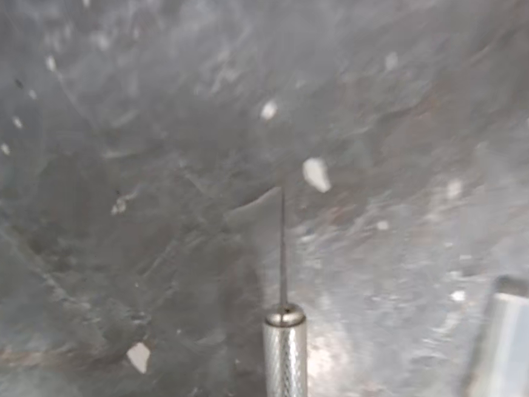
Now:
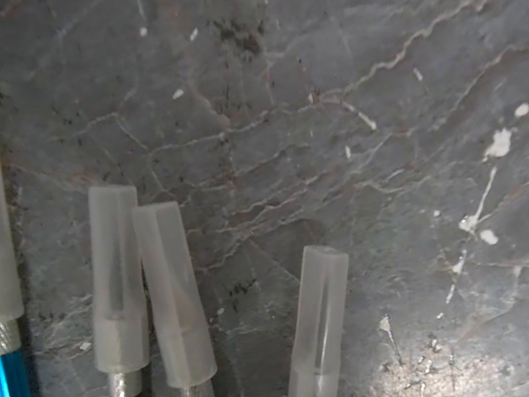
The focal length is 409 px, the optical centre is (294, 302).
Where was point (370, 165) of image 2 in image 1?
out of view
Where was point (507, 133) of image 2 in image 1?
out of view
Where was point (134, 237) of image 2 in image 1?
out of view
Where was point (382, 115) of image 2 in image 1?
out of view
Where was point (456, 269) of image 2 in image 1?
out of view
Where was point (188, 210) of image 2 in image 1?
out of view
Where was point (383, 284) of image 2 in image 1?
out of view
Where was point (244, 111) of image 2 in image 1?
out of view
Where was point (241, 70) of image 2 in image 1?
out of view
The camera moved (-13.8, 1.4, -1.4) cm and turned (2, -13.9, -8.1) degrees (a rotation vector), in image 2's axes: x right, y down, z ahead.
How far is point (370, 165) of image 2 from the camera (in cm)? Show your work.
In image 1: out of view, so can't triangulate
Estimated depth: about 9.5 cm
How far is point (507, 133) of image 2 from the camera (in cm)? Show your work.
In image 1: out of view, so can't triangulate
Estimated depth: about 9.3 cm
